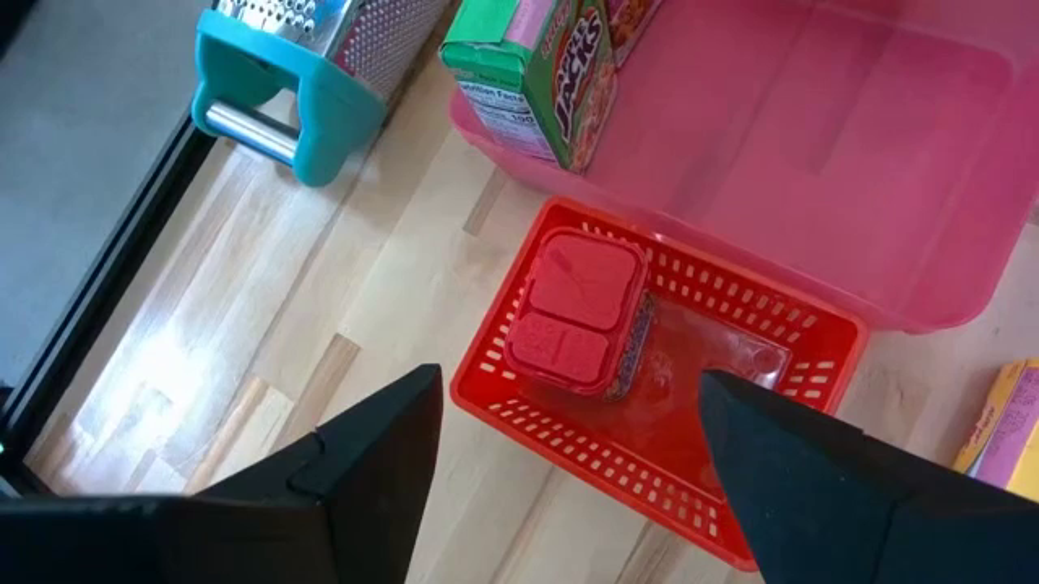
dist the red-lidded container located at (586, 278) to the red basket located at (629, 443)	10.9 cm
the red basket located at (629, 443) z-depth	27.8 cm
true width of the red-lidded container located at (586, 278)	4.6 cm
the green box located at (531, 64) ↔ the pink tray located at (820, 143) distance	17.8 cm
